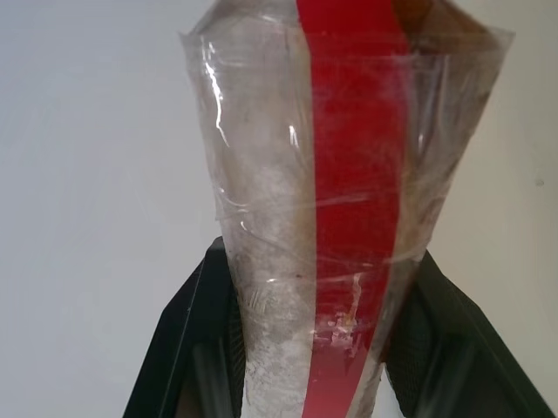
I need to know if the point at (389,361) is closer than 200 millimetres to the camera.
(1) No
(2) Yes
2
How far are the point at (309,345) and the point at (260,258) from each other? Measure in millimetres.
21 millimetres.
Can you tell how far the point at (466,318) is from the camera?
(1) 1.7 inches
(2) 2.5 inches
2
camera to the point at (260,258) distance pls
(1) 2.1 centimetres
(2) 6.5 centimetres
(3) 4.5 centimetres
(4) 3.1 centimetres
2
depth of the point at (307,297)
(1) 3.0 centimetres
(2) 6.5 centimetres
2
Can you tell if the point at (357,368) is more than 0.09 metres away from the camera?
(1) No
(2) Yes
1
